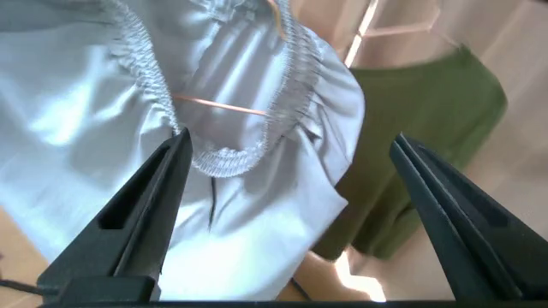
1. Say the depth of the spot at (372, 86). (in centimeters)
45.0 centimeters
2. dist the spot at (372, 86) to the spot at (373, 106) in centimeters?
3.5 centimeters
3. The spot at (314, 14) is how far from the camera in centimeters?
65.8 centimeters
